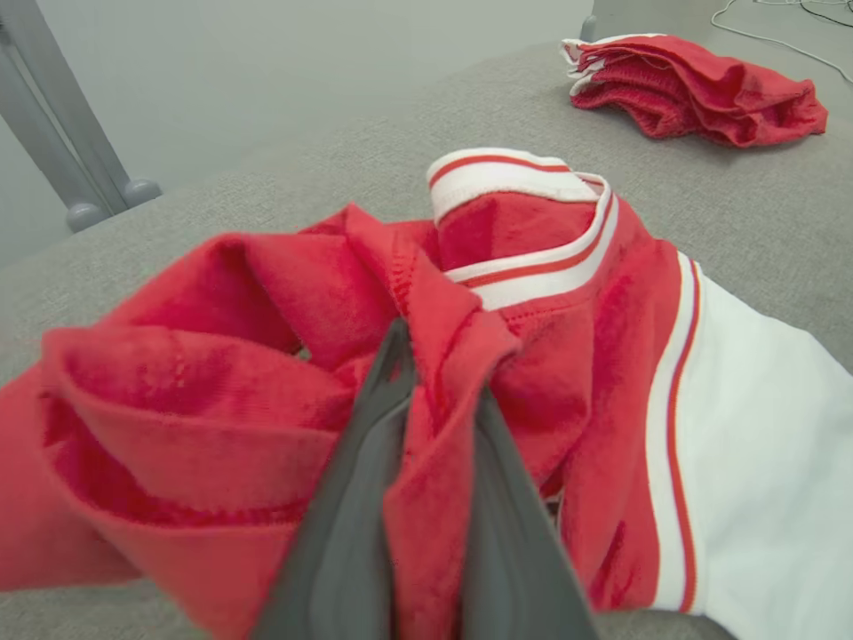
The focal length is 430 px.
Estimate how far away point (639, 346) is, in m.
0.161
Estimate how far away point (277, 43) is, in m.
0.542
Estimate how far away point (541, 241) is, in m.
0.146
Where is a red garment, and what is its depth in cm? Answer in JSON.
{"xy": [685, 90], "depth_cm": 28.6}
